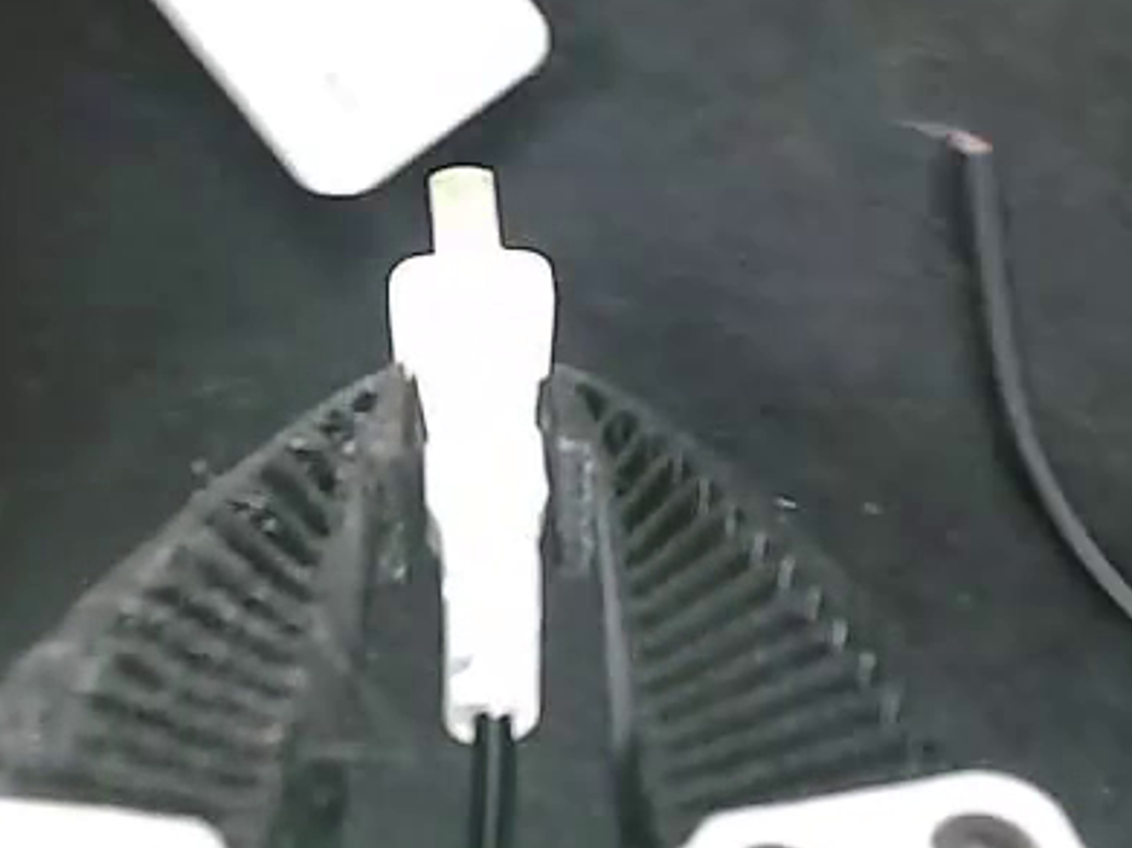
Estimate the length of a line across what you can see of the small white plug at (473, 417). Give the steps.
Actual span ≈ 5.4 cm
Edge pixels: (473, 166), (473, 739)
Span in pixels = 739 - 166 = 573 px
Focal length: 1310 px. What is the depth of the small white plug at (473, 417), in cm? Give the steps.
Depth = focal length · actual span / span in pixels = 1310 · 5.4 / 573 = 12.3 cm
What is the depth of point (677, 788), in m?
0.08
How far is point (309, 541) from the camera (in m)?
0.10
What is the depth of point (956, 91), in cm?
15.7
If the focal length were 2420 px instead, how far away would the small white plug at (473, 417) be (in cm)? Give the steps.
Depth = focal length · actual span / span in pixels = 2420 · 5.4 / 573 = 22.8 cm
